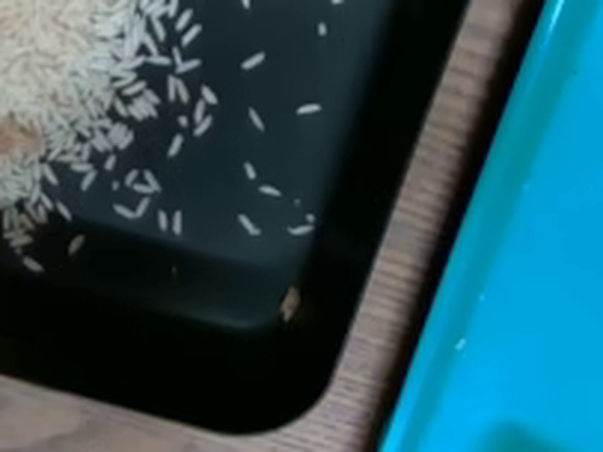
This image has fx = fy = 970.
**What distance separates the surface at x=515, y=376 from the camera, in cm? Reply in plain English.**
In camera coordinates, the surface at x=515, y=376 has a depth of 29.2 cm.

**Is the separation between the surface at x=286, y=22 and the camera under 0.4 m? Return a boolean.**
True

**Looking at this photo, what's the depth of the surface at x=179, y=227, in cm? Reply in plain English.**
Measured from the camera, the surface at x=179, y=227 is 27.3 cm away.

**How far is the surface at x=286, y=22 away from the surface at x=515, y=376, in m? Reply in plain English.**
The straight-line distance between the surface at x=286, y=22 and the surface at x=515, y=376 is 0.126 m.

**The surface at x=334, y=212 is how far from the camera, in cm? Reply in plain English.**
The surface at x=334, y=212 has a depth from the camera of 27.0 cm.

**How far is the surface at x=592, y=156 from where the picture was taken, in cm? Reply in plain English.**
The camera is separated from the surface at x=592, y=156 by 26.7 cm.

